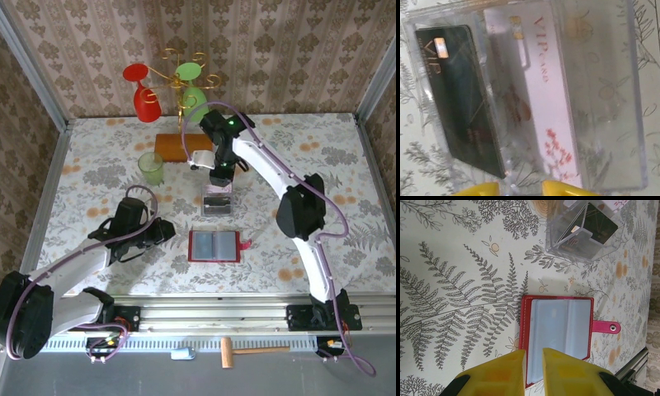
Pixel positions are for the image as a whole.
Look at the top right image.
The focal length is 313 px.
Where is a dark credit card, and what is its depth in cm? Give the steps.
Position in the image: (463, 102)
Opposite edges: (441, 26), (479, 169)
Size in the image = √((479 − 441)² + (169 − 26)²) = 148 px
True size ≈ 8.5 cm
Depth = focal length × true size / size in the image = 313 × 8.5 / 148 = 18.0 cm
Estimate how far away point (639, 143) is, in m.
0.218
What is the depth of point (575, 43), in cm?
19.6
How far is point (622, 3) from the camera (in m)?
0.190
